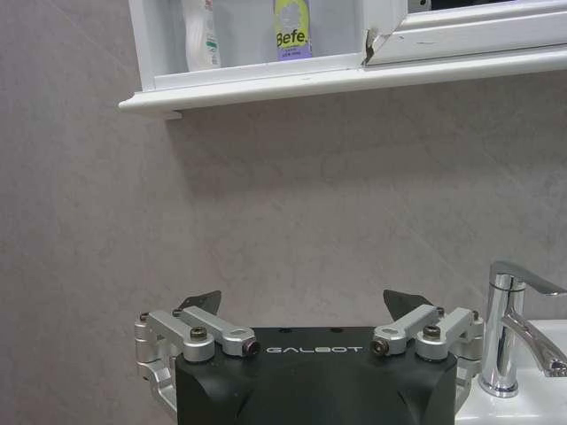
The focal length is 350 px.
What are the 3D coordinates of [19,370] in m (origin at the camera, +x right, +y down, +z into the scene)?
(-0.490, 0.285, 0.633)

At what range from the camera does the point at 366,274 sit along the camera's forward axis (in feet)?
1.806

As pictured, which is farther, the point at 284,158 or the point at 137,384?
the point at 137,384

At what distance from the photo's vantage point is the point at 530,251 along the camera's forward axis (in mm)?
524

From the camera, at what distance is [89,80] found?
520mm

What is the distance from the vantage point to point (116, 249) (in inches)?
22.50

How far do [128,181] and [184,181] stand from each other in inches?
3.57

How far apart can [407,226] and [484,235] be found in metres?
0.116

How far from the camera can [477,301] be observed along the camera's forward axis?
1.793 ft

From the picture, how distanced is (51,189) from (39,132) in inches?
3.60

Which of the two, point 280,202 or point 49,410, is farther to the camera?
point 49,410

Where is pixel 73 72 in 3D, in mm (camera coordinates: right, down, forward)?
(-318, -217, 519)

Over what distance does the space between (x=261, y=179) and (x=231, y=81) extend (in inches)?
6.32

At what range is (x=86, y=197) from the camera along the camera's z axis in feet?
1.830

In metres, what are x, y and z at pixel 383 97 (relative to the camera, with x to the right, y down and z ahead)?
(0.140, -0.169, 0.495)

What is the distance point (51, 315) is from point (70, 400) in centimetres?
17.2

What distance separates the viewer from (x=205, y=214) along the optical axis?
1.801 ft

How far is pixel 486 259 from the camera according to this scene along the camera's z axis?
0.532 meters

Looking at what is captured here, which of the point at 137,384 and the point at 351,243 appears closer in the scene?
the point at 351,243

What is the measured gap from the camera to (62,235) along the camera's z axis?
22.58 inches

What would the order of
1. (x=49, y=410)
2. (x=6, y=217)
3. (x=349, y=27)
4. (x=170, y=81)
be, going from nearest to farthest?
(x=170, y=81)
(x=349, y=27)
(x=6, y=217)
(x=49, y=410)

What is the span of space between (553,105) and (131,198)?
63.6cm

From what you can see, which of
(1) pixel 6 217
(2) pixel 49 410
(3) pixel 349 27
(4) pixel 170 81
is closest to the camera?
(4) pixel 170 81
